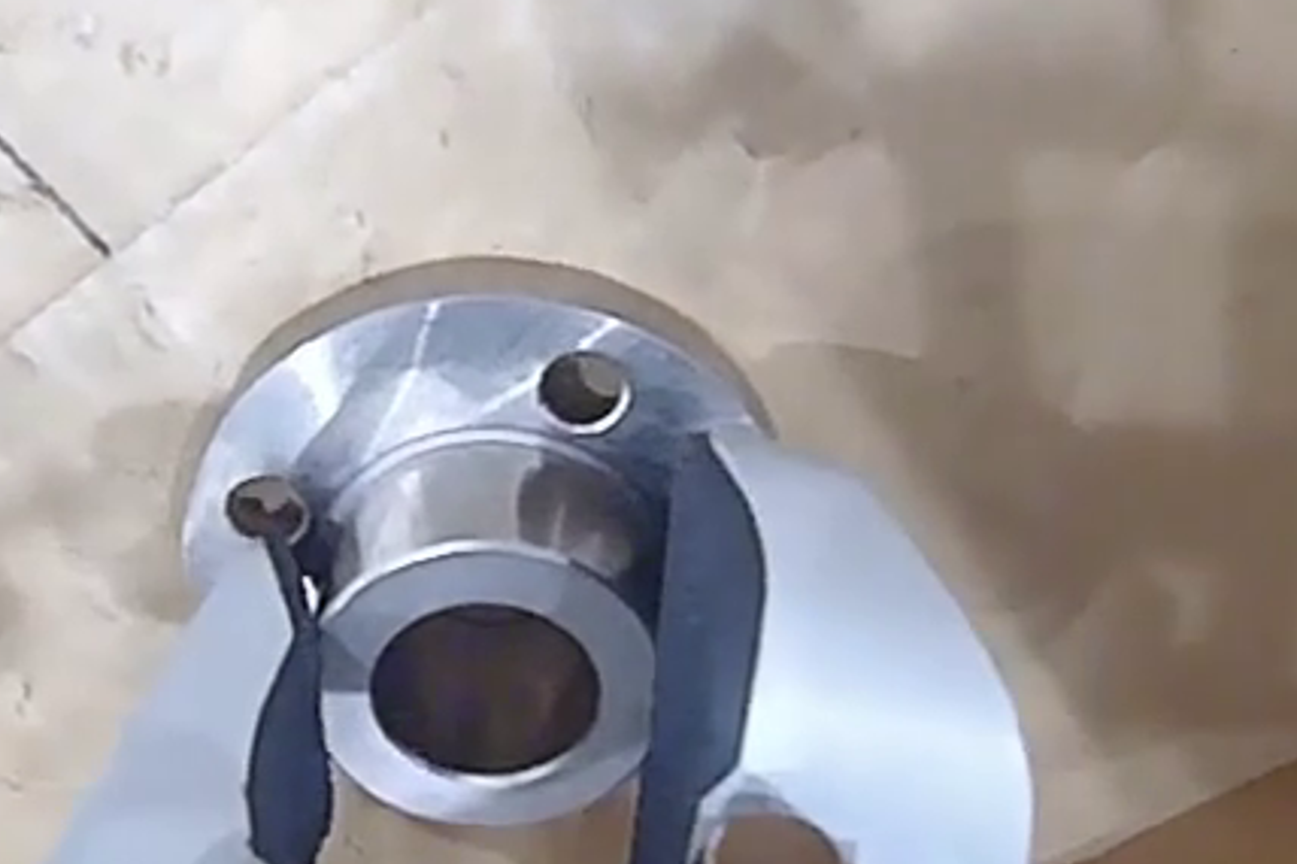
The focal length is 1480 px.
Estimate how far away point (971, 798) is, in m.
0.094
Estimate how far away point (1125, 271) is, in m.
0.123
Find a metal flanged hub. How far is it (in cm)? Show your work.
Position in the image: (468, 447)
Edges: (355, 784), (542, 268)
Apparent size = sqrt((542 - 355)**2 + (784 - 268)**2) = 549 px
True size ~ 4.6 cm
Distance from the camera = focal length * true size / apparent size = 1480 * 4.6 / 549 = 12.4 cm
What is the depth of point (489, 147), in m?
0.118
